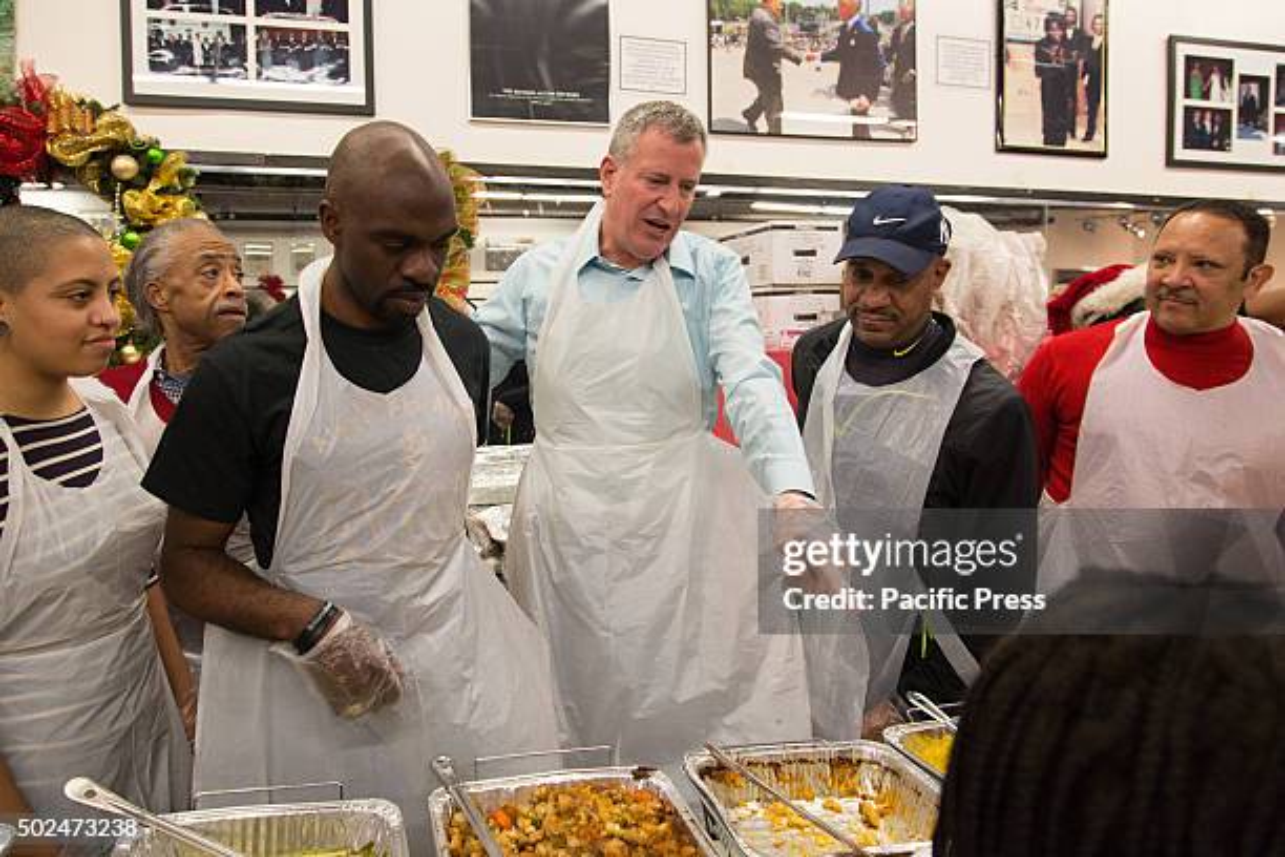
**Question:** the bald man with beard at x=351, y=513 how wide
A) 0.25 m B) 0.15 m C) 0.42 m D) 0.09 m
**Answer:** C) 0.42 m

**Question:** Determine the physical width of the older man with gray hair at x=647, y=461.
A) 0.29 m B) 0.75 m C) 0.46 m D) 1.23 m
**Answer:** C) 0.46 m

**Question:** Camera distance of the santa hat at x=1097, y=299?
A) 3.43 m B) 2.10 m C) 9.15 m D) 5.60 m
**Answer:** A) 3.43 m

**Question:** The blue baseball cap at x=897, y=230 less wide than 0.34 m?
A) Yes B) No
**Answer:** A) Yes

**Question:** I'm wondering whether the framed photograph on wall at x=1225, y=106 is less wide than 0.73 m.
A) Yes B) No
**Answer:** A) Yes

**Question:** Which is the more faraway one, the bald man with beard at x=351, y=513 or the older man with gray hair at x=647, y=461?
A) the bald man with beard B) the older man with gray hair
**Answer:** B) the older man with gray hair

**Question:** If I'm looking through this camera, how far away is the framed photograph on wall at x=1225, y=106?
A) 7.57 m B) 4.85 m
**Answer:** B) 4.85 m

